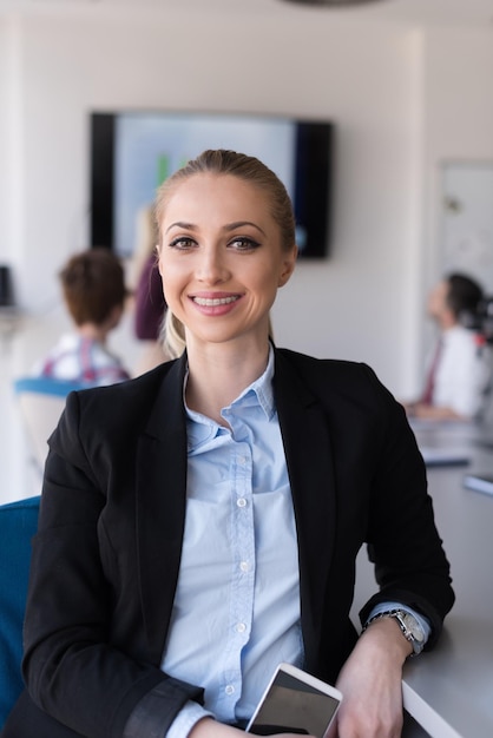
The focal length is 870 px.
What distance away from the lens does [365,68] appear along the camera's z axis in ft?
16.3

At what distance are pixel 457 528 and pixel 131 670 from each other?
2.63 feet

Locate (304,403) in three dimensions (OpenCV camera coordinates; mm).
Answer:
(77, 46, 1147)

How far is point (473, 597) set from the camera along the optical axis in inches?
49.9

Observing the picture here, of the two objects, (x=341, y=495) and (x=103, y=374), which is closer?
(x=341, y=495)

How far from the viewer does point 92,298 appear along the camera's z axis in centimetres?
296

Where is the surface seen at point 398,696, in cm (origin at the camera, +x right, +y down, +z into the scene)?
(17, 38, 100)

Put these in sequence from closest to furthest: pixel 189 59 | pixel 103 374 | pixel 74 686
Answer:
pixel 74 686, pixel 103 374, pixel 189 59

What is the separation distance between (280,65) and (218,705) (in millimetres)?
4345

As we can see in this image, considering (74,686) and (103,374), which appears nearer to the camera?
(74,686)

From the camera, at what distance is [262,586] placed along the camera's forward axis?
3.53ft

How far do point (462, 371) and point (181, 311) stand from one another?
2869mm

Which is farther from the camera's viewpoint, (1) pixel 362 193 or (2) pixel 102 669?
(1) pixel 362 193

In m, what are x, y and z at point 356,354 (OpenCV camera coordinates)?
(0.65, -0.09, 5.13)

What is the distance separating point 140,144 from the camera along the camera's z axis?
4.76 m

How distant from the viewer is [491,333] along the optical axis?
113 inches

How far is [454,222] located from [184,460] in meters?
4.33

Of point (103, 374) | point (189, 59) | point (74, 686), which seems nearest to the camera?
point (74, 686)

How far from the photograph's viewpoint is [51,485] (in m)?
1.07

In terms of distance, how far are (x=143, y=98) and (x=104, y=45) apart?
0.34 meters

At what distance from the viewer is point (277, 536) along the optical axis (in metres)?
1.09

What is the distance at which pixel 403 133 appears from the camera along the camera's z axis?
5.06 m

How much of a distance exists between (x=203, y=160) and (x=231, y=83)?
3.89 metres
